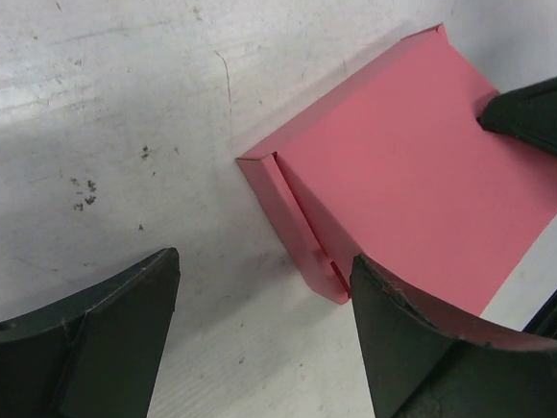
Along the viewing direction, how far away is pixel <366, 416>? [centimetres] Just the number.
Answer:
23.5
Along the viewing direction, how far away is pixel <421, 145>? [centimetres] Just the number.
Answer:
16.8
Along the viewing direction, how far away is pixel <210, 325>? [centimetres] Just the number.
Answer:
16.5
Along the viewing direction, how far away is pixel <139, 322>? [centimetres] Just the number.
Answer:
10.8
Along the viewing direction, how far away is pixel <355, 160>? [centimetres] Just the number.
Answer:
15.7
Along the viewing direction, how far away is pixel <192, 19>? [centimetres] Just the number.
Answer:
14.6
